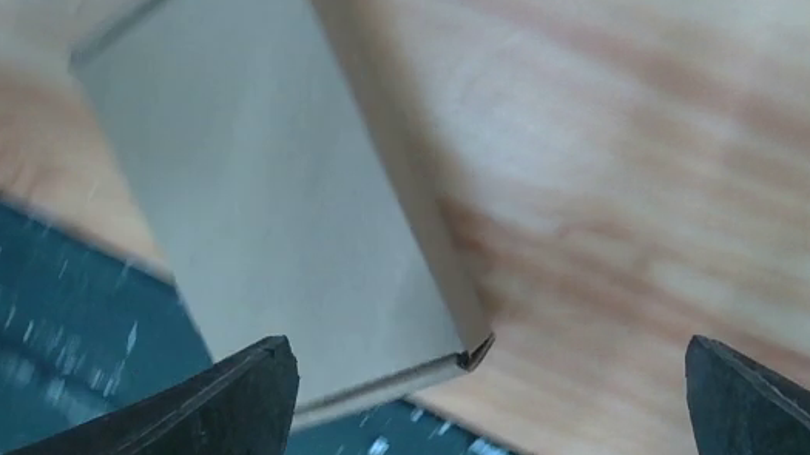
Q: In the left-right direction, how far is the box at x=290, y=210 from the fingers? Give it in m.
A: Something like 0.052 m left.
Q: How far must the end effector move forward until its tips are level with the box at x=290, y=210? Give it in m.
A: That'd be 0.054 m.
